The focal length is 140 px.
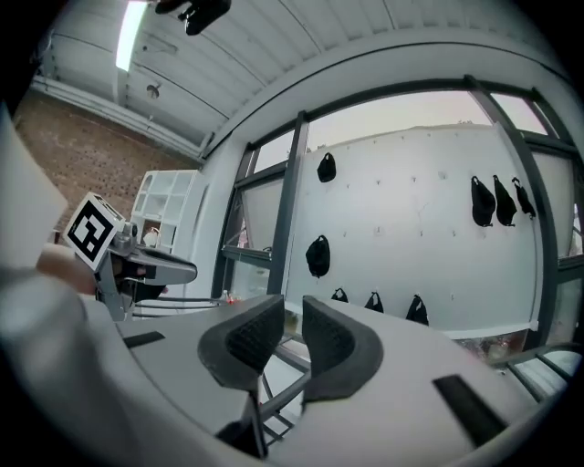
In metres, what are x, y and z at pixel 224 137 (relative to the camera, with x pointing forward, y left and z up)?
(1.780, 1.053, 1.374)

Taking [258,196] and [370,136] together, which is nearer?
[370,136]

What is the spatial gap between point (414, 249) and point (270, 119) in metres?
1.838

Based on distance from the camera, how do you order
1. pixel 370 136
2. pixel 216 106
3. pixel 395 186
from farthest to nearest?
pixel 216 106
pixel 370 136
pixel 395 186

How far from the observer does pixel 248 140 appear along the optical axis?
1.755 meters

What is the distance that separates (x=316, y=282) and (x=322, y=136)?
120.6cm

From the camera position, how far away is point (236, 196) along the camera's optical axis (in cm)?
159.8

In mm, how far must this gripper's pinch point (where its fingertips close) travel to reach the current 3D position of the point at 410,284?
736

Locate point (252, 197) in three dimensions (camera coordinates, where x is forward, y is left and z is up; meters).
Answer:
(1.553, 0.480, 0.342)

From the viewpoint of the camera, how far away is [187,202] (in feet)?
4.246

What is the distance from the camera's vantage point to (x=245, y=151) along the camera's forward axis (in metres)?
1.736

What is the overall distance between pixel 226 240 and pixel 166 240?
0.748 meters

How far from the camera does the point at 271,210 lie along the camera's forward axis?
4.269ft

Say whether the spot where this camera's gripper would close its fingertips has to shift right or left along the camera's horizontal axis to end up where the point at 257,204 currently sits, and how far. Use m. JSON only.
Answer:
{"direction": "left", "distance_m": 0.380}

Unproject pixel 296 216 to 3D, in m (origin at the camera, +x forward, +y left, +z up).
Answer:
(1.034, -0.018, 0.077)

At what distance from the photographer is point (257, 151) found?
179.6 cm

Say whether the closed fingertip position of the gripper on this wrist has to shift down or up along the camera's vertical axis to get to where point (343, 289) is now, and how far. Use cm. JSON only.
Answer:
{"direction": "down", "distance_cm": 29.8}

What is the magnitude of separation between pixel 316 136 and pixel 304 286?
128.8cm

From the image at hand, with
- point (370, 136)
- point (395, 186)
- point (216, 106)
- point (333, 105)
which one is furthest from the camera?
point (216, 106)

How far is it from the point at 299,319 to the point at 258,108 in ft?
6.844

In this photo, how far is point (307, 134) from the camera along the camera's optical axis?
1.215m

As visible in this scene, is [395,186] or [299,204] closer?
[395,186]

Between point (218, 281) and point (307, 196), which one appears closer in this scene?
point (307, 196)

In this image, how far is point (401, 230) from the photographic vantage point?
1.994 ft

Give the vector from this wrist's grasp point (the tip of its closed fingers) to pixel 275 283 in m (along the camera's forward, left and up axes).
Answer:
(0.780, 0.118, -0.326)

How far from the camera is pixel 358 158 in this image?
33.12 inches

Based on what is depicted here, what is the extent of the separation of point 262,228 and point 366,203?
0.941 m
